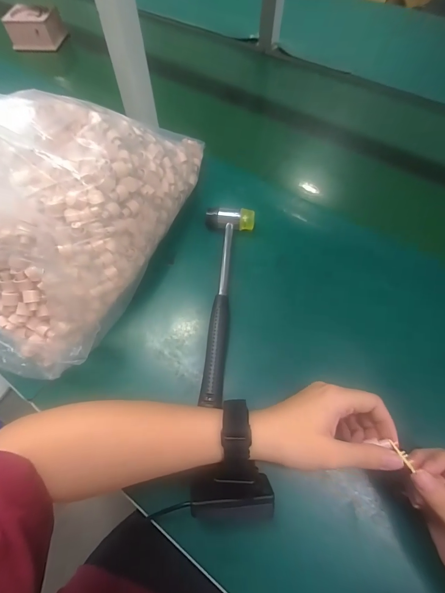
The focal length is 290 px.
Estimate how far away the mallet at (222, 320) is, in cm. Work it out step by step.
Edges: (227, 208), (219, 408)
Real size ~ 24.7 cm
Apparent size = sqrt((227 - 219)**2 + (408 - 208)**2) = 200 px
Distance from the camera = focal length * real size / apparent size = 290 * 24.7 / 200 = 35.8 cm
